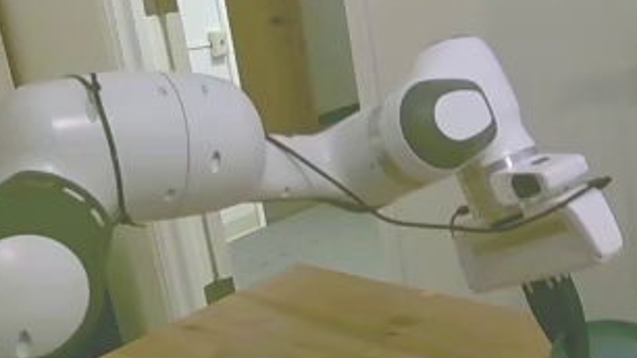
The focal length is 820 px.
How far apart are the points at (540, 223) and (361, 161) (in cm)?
18.2
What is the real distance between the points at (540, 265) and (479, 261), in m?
0.084
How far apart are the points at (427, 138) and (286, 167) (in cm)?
13.4
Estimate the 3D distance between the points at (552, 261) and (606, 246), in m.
0.064
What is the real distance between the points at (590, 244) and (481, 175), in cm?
12.2
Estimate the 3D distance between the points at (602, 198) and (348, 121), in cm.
24.8
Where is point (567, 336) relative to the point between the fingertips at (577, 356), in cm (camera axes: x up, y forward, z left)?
2.3, -1.3, 1.3
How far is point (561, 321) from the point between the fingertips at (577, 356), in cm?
4.4
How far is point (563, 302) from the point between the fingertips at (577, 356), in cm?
6.5
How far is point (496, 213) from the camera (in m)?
0.803
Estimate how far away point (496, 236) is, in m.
0.837
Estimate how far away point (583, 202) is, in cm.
74.5
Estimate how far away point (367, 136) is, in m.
0.747
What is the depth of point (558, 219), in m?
0.767
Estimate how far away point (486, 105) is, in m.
0.756
